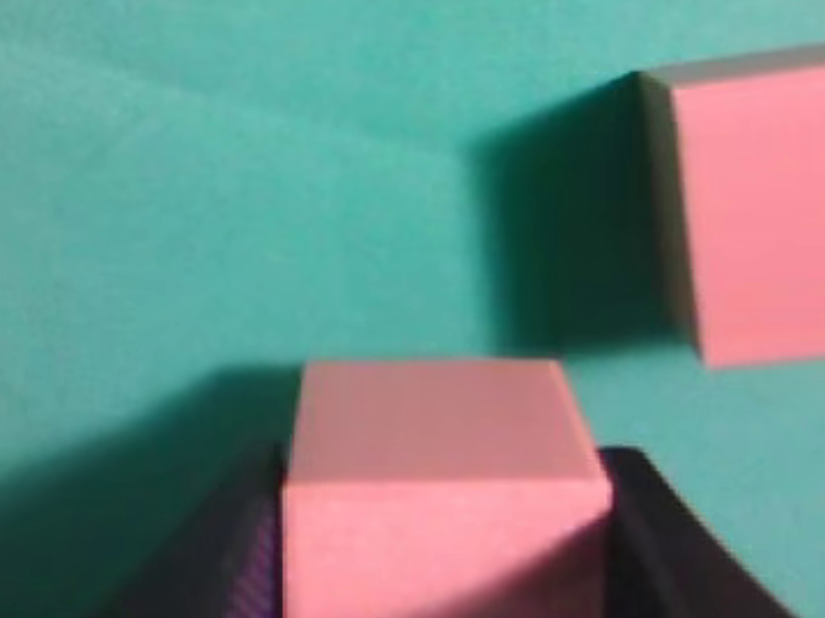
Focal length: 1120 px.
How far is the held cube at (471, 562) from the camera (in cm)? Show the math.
Actual span: about 2.9 cm
Edges: (284, 566), (604, 560)
Span in pixels = sqrt((604 - 284)^2 + (566 - 560)^2) = 320 px
Depth = focal length * actual span / span in pixels = 1120 * 2.9 / 320 = 10.2 cm
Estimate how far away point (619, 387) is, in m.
0.15
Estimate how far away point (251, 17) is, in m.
0.14
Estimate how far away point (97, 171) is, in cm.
14.7
